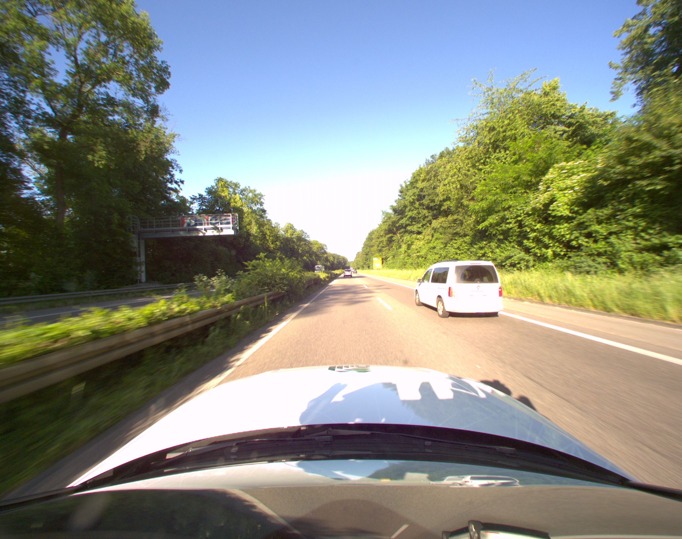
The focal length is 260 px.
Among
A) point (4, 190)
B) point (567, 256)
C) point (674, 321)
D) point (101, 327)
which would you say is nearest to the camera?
point (101, 327)

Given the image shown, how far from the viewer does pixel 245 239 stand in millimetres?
47242

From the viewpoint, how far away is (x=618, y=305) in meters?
8.07

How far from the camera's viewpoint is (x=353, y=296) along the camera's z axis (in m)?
15.2

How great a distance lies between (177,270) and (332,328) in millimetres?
28822

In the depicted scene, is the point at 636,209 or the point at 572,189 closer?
the point at 636,209

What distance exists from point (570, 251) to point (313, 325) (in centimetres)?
1458

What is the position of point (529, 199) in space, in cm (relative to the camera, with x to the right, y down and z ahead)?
(1209, -446, 1682)

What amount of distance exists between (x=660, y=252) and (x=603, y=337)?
26.3ft

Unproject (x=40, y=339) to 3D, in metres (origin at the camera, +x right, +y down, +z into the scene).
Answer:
(-2.91, 0.67, 2.44)

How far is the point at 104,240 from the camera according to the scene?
20480mm

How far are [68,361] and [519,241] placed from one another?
21.1m

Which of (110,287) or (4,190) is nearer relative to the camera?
(4,190)

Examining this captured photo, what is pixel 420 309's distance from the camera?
954 cm

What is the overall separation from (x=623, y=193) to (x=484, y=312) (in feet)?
32.1

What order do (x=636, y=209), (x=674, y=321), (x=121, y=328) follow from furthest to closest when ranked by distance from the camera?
(x=636, y=209) → (x=674, y=321) → (x=121, y=328)

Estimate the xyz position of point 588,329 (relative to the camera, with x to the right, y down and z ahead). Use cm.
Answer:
(600, 150, 630)

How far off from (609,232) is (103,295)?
1175 inches

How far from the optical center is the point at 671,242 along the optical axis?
9.11 meters

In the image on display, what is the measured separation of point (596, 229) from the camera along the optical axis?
11941 mm

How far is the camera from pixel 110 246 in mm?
24856

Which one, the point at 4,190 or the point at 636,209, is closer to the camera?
the point at 636,209

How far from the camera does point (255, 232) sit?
69606 mm
